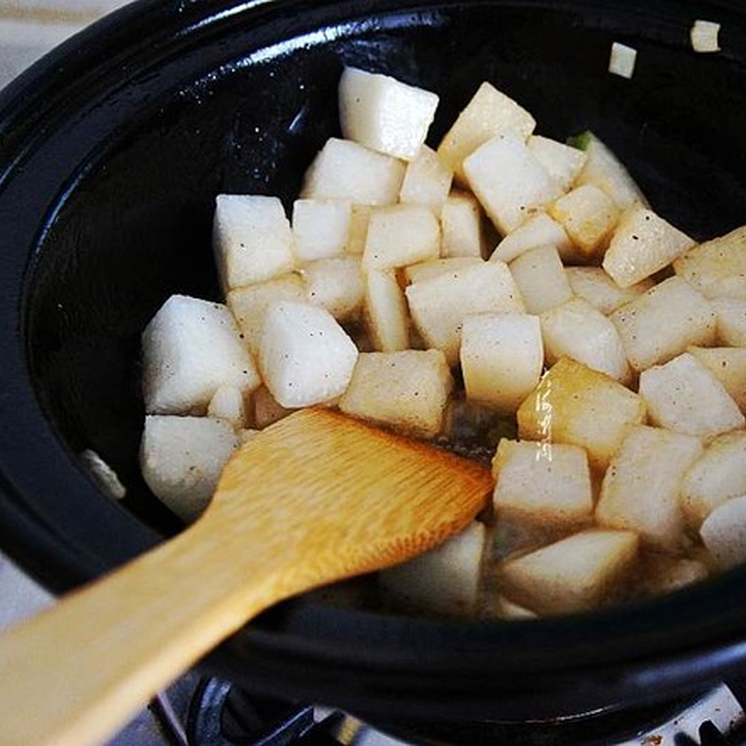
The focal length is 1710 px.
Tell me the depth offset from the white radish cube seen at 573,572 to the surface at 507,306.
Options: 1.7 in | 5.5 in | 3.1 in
3.1 in
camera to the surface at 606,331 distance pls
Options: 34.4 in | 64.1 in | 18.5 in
18.5 in
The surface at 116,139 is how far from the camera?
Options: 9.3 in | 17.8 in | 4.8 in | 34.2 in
17.8 in
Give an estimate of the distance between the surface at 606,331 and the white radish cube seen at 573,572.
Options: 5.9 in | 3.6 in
3.6 in
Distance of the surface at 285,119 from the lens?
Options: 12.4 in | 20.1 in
20.1 in
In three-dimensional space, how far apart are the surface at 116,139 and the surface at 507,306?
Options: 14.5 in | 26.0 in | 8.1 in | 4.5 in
4.5 in
